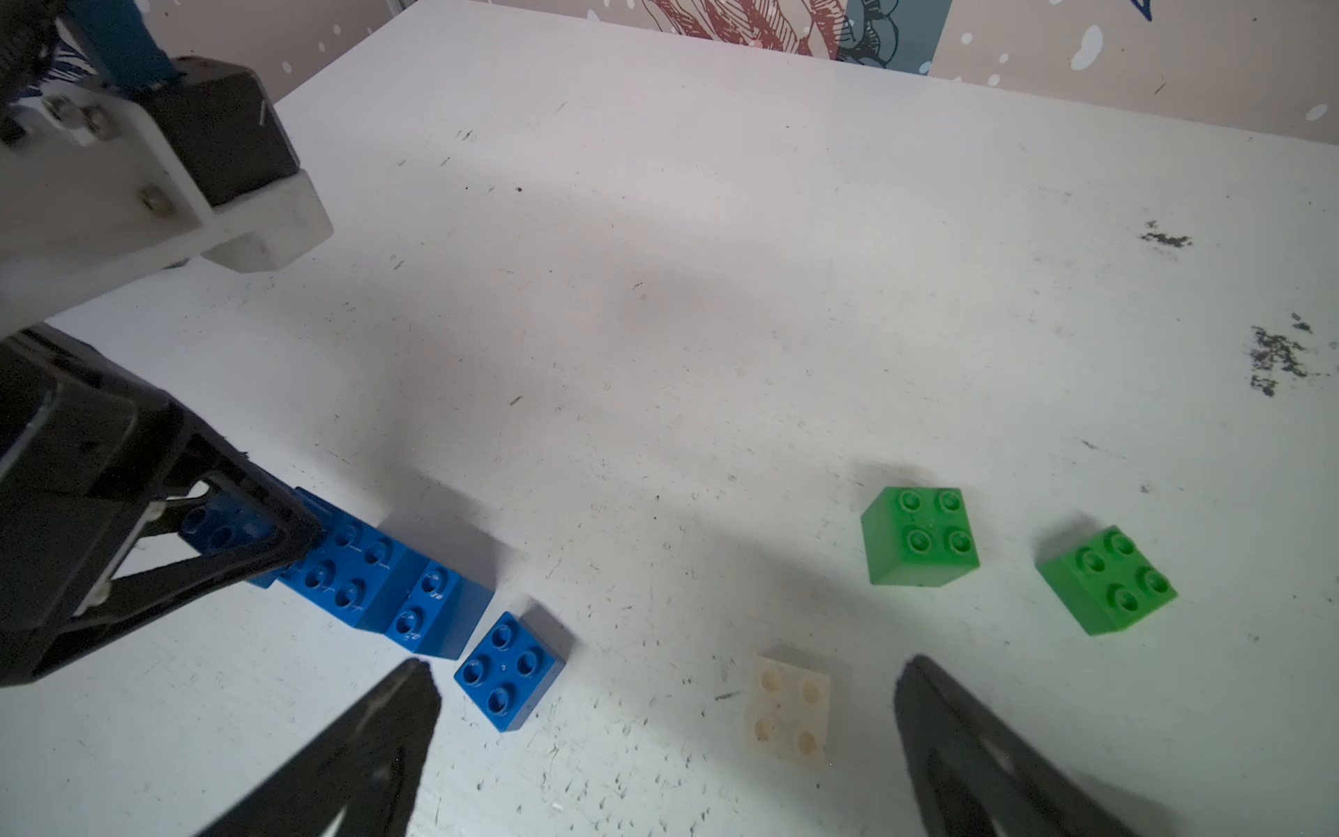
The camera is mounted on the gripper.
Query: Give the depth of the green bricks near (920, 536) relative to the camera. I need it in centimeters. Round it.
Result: 19
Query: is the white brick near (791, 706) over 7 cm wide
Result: No
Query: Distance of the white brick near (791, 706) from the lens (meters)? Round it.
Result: 0.19
